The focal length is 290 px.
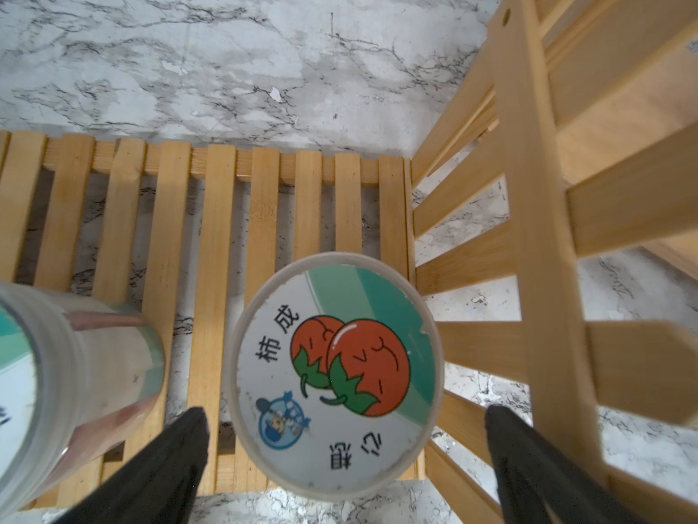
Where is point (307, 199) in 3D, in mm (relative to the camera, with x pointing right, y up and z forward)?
(-31, 43, 214)

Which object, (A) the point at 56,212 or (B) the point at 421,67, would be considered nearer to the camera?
(A) the point at 56,212

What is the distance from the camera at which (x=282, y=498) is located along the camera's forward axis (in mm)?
194

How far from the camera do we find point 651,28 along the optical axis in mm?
75

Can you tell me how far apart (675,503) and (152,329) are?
22.2cm

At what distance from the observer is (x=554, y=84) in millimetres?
101

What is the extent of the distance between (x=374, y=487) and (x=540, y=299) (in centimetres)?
8.4

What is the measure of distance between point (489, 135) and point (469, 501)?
162 mm

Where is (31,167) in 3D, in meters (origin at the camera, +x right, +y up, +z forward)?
(-0.209, 0.058, 0.185)

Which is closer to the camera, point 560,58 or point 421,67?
point 560,58

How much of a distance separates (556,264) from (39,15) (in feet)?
1.257

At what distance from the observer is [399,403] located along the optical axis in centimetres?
11.2

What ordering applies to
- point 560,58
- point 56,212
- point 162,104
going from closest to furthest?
point 560,58 < point 56,212 < point 162,104

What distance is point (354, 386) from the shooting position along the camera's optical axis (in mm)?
110

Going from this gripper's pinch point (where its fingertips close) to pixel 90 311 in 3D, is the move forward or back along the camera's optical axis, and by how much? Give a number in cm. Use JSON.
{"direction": "forward", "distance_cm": 3.6}

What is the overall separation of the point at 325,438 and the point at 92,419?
0.096 m

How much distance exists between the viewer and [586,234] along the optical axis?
0.089 meters

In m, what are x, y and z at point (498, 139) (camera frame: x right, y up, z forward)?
(0.063, 0.048, 0.125)

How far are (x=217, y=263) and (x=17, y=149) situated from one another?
14.7cm

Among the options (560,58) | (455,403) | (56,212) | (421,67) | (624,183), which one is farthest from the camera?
(421,67)

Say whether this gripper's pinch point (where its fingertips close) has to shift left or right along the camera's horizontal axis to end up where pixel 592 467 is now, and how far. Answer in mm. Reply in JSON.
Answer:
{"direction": "right", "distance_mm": 68}

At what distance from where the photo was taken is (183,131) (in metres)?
0.226

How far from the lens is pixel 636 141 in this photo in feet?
0.661

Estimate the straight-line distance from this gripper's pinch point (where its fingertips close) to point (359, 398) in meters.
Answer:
0.016

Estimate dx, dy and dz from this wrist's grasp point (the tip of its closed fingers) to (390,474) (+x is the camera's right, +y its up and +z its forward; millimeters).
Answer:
(17, -21, 11)

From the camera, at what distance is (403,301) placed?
0.119 m
